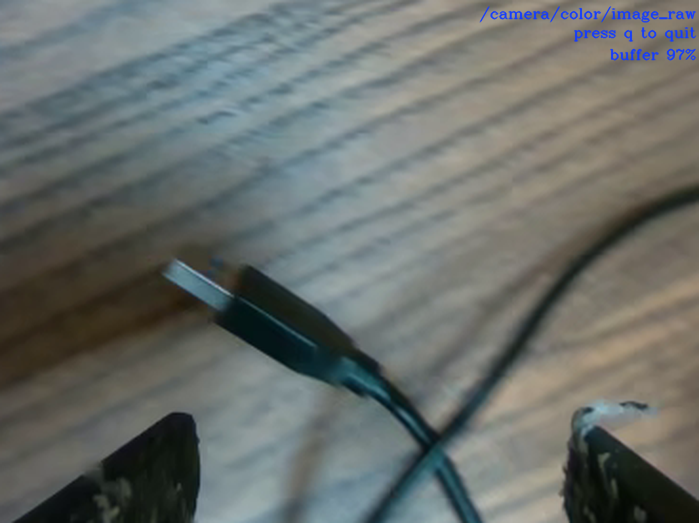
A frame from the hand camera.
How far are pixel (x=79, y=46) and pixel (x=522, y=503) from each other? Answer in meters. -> 0.147 m
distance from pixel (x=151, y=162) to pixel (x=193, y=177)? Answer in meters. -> 0.009 m
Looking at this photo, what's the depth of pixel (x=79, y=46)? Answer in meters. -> 0.124 m
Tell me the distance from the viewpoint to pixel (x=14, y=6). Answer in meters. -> 0.121 m
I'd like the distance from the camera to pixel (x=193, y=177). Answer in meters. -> 0.131 m
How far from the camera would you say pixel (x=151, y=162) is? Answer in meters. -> 0.129 m
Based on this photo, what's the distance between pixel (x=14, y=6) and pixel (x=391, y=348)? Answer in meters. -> 0.105 m
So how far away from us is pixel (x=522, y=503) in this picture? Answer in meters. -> 0.158 m
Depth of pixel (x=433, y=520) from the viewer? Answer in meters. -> 0.151 m
